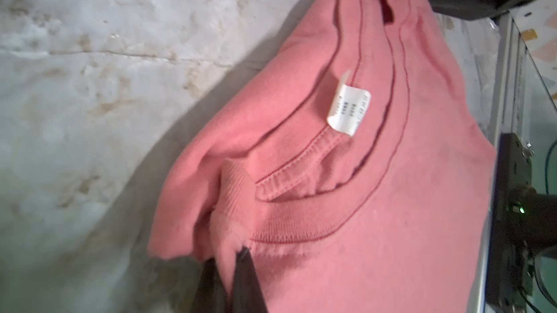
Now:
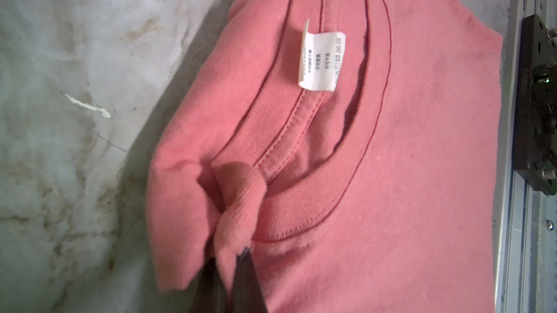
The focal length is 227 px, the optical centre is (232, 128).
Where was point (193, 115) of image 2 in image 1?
moved
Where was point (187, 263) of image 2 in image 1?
moved
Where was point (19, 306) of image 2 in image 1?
out of view
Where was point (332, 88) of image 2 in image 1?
moved
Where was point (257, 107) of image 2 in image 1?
moved
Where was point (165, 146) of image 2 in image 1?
moved
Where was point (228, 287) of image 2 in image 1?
on the gripper
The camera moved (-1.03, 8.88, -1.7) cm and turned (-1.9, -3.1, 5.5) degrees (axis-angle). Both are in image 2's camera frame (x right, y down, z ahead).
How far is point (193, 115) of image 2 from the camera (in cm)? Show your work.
Same point in image 1: it moved, so can't triangulate
Depth: about 9.6 cm
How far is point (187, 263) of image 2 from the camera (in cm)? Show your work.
Same point in image 1: it moved, so can't triangulate
Depth: about 7.6 cm
